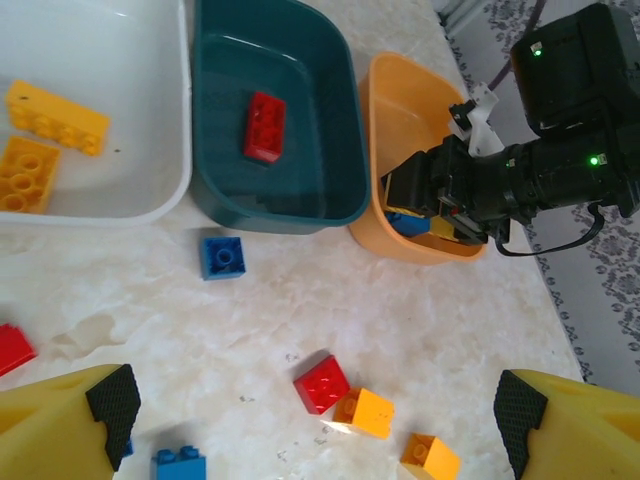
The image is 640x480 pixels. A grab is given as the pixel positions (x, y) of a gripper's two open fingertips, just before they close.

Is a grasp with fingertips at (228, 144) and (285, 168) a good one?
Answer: Yes

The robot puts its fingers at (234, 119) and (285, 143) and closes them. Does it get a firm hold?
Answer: Yes

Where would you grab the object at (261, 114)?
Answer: [[233, 124], [285, 141]]

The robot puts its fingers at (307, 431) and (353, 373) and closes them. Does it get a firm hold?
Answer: Yes

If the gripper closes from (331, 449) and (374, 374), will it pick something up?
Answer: Yes

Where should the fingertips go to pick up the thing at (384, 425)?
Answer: [[346, 366], [357, 447]]

